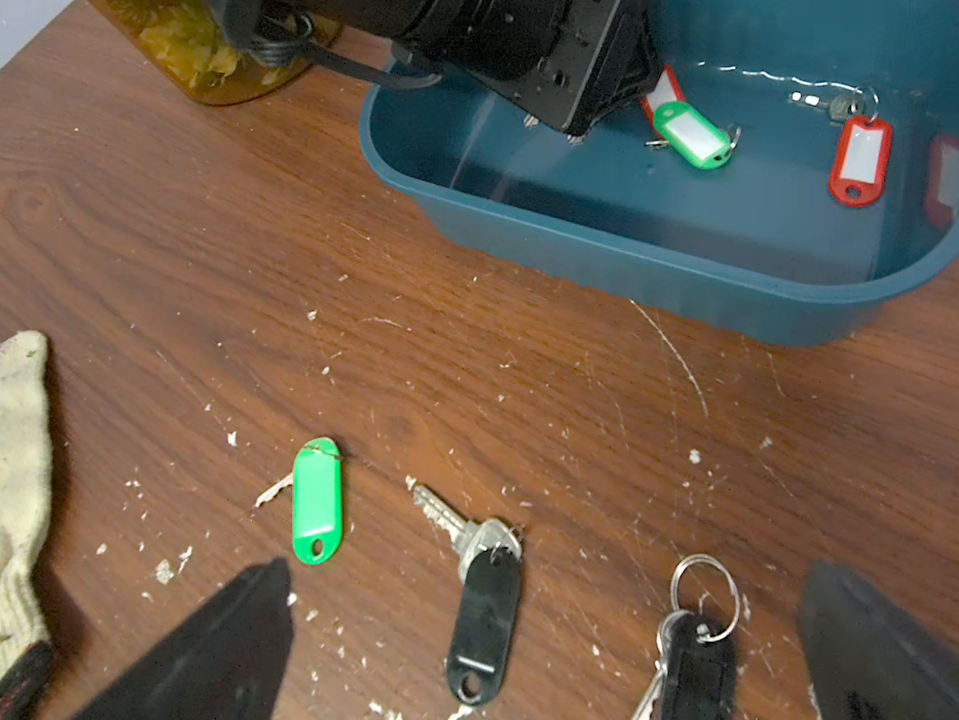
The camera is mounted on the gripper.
in the frame, does the red-tagged key near 856,183 sit left or right of the teal-tagged key near 681,125? right
To be placed on the teal-tagged key near 681,125, does the green-tagged key near 314,488 have to go down or up in the frame? up
Is a rightward move of the green-tagged key near 314,488 required to bring it in line with the stationary gripper? yep
